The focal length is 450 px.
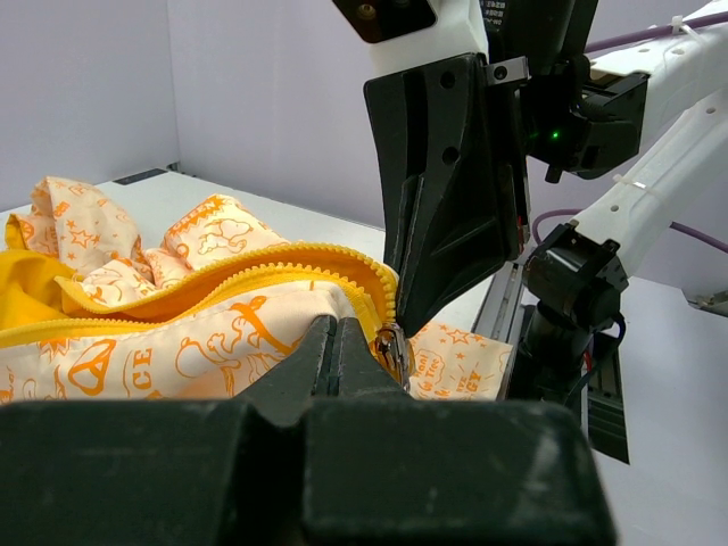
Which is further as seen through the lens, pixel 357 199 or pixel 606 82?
pixel 357 199

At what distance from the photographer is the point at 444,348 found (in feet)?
1.55

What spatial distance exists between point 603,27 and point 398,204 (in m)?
0.58

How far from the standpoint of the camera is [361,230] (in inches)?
29.60

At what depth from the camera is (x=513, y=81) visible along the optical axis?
0.20 m

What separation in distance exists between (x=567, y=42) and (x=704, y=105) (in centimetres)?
23.2

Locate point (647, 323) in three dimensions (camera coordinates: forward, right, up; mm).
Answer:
(597, 395, -63)

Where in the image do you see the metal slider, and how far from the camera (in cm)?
(393, 347), 17.5 cm

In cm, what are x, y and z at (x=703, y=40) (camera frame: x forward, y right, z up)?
(32.7, 25.7, 17.5)

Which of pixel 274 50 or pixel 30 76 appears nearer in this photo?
pixel 30 76

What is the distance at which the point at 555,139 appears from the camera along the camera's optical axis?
30.1cm

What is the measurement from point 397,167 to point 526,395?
0.33 meters

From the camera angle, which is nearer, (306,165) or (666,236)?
(666,236)

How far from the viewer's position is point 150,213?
71.8 cm

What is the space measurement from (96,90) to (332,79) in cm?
40.1

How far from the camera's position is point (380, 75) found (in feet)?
0.72

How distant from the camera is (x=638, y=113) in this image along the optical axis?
1.024 feet

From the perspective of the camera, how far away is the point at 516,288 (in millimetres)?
647
